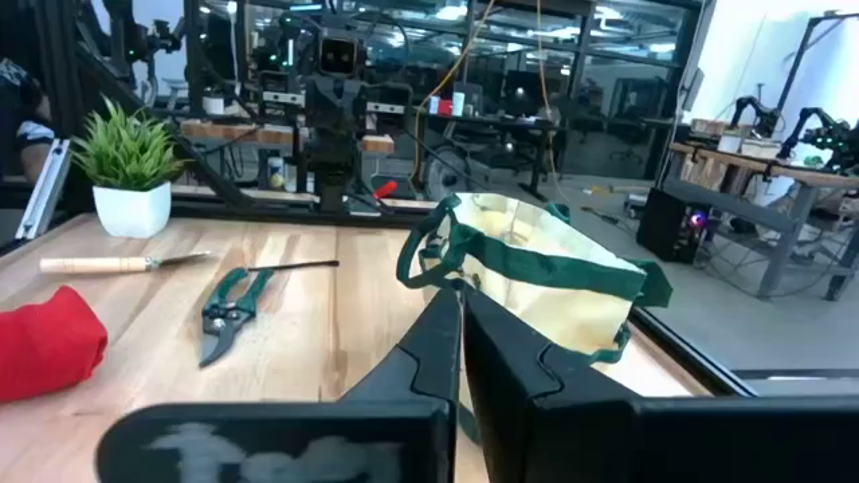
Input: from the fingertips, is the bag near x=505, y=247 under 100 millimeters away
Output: no
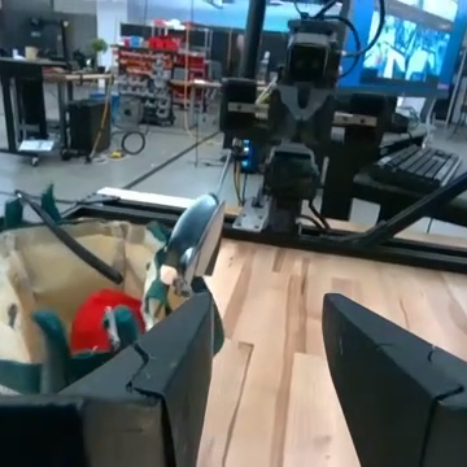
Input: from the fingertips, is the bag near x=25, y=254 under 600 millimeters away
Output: yes
